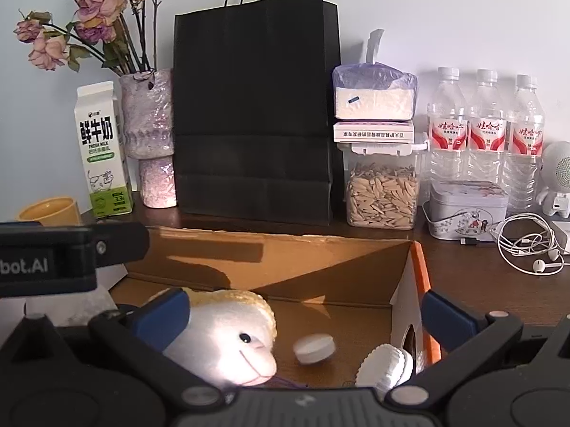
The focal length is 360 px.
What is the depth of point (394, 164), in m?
0.452
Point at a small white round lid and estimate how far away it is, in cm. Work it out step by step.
Pixel: (314, 348)
Edge pixels: (294, 355), (335, 342)
Size in pixels = √((335 - 294)² + (355 - 342)²) = 43 px
Real size ≈ 3.3 cm
Distance = focal length · real size / size in pixels = 360 · 3.3 / 43 = 27.6 cm
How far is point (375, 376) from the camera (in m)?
0.202
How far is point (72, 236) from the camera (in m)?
0.105
